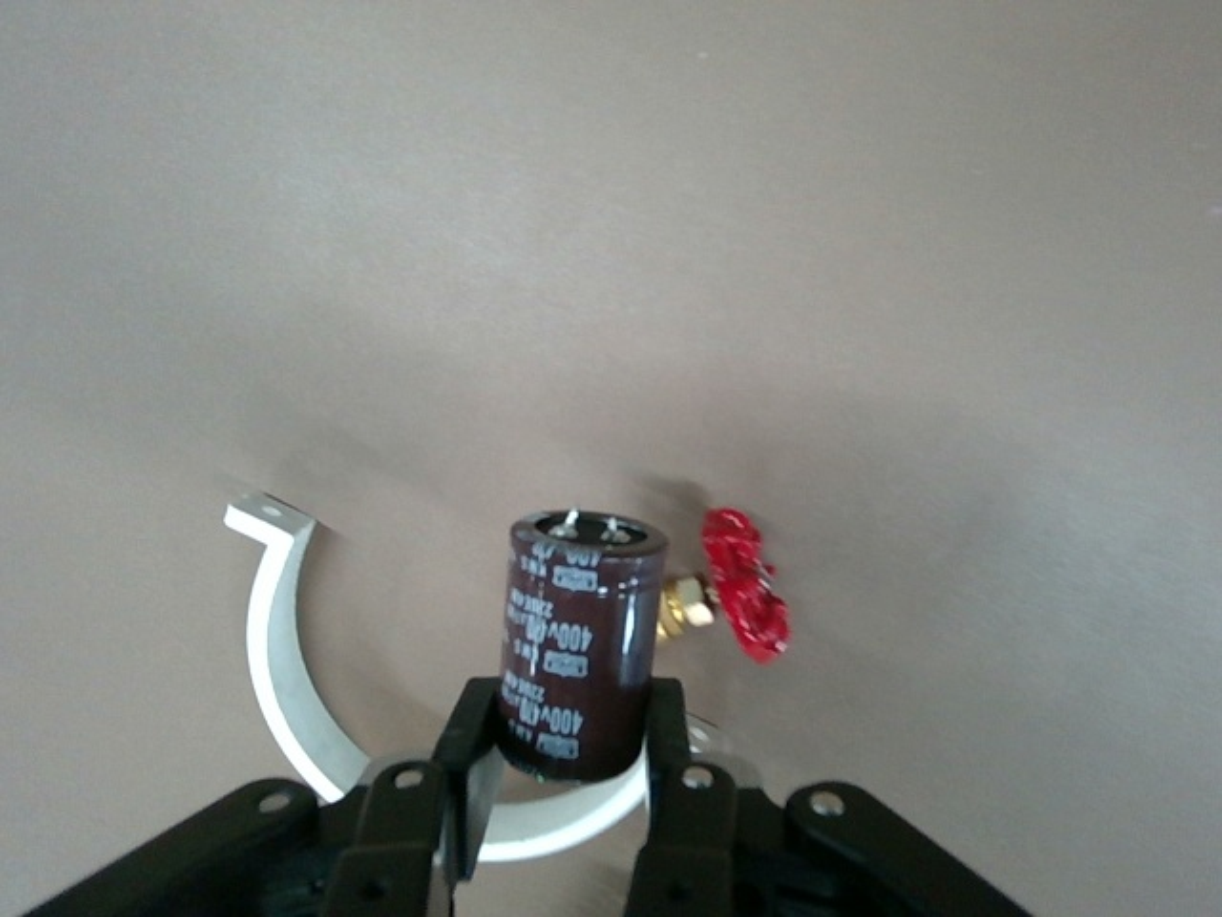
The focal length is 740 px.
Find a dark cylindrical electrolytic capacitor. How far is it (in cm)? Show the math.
Position in the image: (583, 593)
Edges: (569, 780), (591, 513)
Apparent size = sqrt((591 - 569)^2 + (780 - 513)^2) = 268 px
True size ≈ 5.1 cm
Depth = focal length * true size / apparent size = 740 * 5.1 / 268 = 14.1 cm
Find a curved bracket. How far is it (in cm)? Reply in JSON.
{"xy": [545, 826], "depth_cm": 27.5}
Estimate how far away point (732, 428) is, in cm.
26.3
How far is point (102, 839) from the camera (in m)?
0.31
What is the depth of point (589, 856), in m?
0.29
